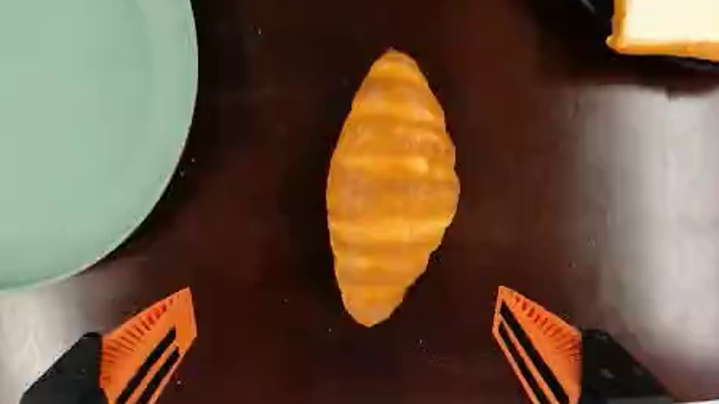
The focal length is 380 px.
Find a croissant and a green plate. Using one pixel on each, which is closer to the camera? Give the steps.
Croissant: pixel (392, 184), depth ≈ 17.9 cm
Green plate: pixel (8, 53), depth ≈ 21.7 cm
Depths: 17.9 < 21.7
Answer: croissant
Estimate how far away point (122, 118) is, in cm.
21.6
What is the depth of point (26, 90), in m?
0.219
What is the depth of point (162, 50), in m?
0.208
